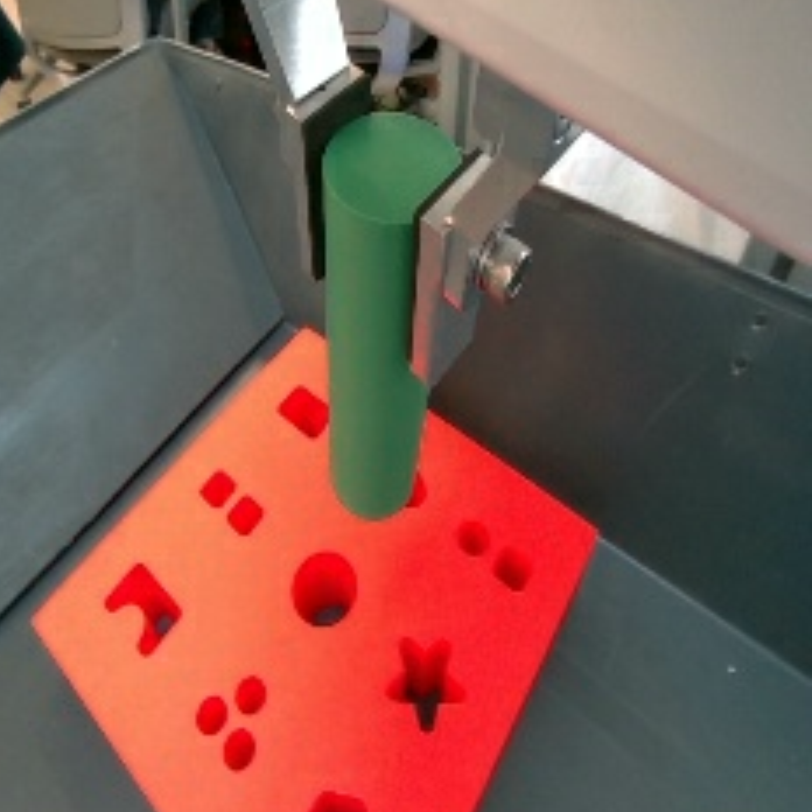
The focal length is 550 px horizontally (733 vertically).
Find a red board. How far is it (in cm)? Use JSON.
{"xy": [274, 670], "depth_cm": 27.7}
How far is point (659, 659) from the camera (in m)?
0.32
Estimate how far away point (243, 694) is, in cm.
27.6
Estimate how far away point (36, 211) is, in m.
0.40
